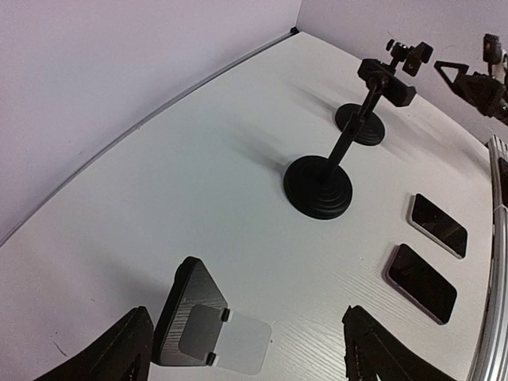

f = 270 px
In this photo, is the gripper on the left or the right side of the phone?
Left.
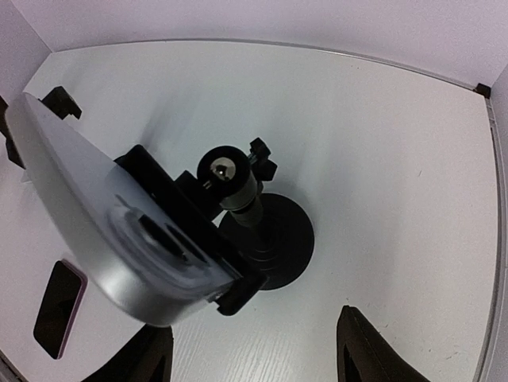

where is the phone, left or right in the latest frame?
Left.
